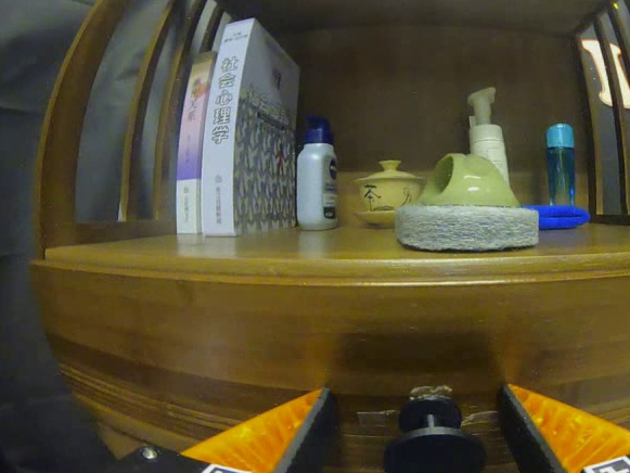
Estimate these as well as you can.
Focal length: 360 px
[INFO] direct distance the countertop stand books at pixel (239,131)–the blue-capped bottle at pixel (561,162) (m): 0.352
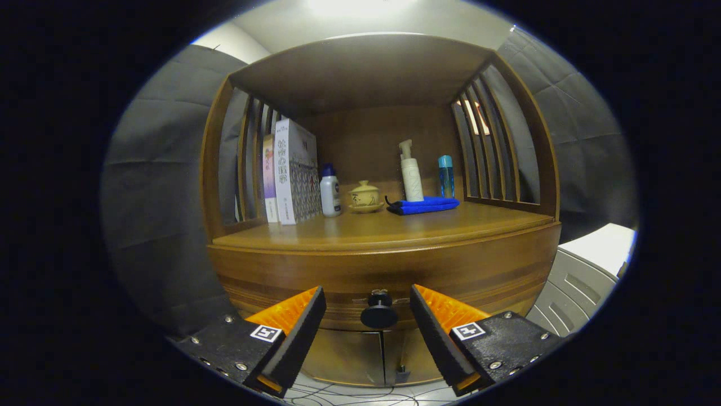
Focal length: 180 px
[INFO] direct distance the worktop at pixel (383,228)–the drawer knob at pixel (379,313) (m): 0.139
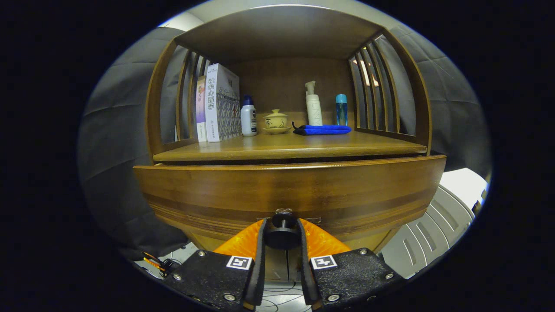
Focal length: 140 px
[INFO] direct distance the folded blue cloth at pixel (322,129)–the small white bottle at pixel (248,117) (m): 0.201
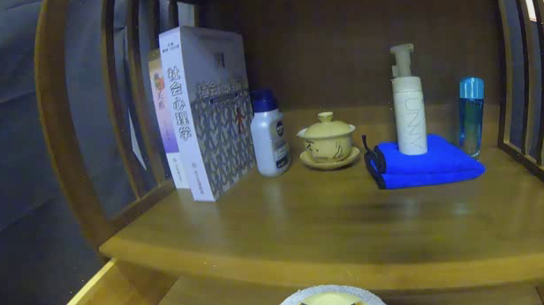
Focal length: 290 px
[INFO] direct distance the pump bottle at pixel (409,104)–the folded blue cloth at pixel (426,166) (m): 0.108
